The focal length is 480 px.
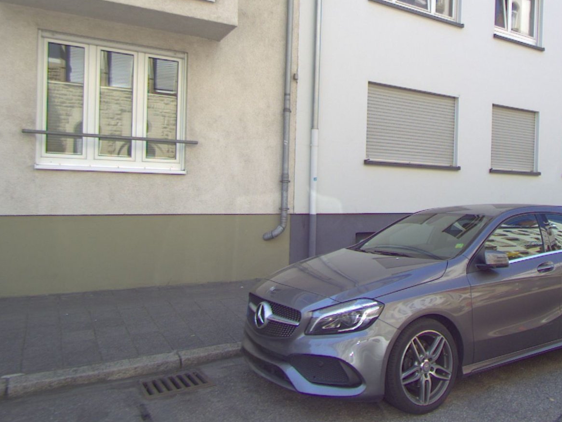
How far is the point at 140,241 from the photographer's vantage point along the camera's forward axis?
6.85m

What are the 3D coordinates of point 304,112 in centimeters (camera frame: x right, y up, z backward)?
(40, 155, -778)

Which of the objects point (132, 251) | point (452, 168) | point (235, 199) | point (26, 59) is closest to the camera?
point (26, 59)

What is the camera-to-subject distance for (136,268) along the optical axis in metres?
6.91

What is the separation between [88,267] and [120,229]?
0.60 meters

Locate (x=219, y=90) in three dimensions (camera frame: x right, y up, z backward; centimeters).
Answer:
(-91, 172, -716)

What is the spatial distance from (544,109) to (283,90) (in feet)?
22.8

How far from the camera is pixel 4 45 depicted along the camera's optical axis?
6.11 meters

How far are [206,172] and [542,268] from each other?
15.6ft

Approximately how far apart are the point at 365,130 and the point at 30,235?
17.6ft

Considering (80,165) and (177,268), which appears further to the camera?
(177,268)

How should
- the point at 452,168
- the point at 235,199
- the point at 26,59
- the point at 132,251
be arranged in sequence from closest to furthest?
the point at 26,59 < the point at 132,251 < the point at 235,199 < the point at 452,168

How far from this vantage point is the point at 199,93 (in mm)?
7053

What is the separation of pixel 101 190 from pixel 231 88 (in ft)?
7.57

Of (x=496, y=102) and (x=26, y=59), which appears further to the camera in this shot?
(x=496, y=102)

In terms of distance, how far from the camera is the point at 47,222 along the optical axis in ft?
21.0

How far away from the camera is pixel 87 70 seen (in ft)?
21.4

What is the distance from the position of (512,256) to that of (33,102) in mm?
5943

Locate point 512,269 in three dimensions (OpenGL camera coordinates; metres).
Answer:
(1.88, -0.46, -3.74)

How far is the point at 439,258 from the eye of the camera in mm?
3485

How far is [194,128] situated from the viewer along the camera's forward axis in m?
7.08

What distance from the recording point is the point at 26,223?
6316 millimetres

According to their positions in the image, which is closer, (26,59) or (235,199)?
(26,59)
